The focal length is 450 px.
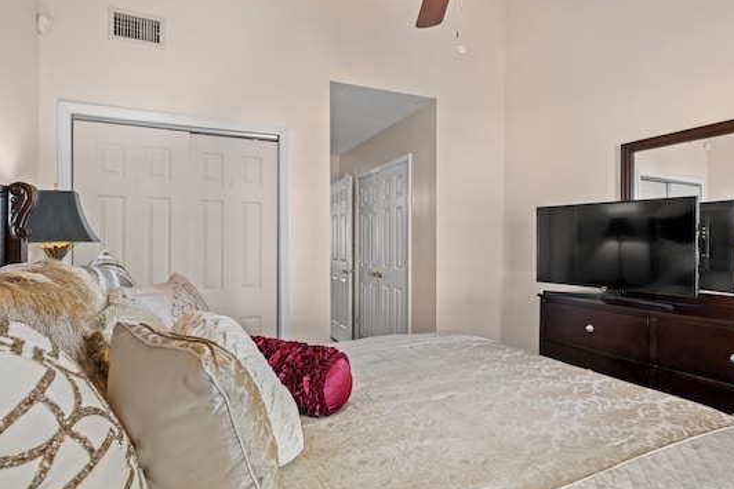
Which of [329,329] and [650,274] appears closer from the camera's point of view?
[650,274]

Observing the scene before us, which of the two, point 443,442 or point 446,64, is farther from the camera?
point 446,64

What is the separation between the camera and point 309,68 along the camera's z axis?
10.7ft

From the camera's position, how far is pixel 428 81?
11.8ft

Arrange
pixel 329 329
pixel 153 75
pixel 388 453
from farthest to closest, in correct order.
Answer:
pixel 329 329, pixel 153 75, pixel 388 453

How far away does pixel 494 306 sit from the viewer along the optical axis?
383 cm

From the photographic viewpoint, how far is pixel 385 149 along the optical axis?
4575mm

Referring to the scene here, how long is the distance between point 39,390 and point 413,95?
3419mm

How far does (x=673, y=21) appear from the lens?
264cm

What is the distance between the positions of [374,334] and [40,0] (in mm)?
3803

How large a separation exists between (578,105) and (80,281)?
3.25 meters

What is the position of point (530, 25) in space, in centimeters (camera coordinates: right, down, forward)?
(131, -175, 361)

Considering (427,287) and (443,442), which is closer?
(443,442)

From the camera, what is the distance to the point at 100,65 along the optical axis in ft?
8.99

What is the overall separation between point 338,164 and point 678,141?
4117mm

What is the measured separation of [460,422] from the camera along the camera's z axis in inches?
46.3

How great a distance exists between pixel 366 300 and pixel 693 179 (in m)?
3.29

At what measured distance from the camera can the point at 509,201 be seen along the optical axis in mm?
3808

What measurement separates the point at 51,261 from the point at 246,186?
203cm

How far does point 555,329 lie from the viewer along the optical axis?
9.17 feet

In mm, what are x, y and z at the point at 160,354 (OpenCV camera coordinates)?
(-309, 166, 685)

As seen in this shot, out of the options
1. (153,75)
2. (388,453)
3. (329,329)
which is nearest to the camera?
(388,453)

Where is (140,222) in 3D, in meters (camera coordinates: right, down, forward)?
(-1.43, -0.14, 2.89)
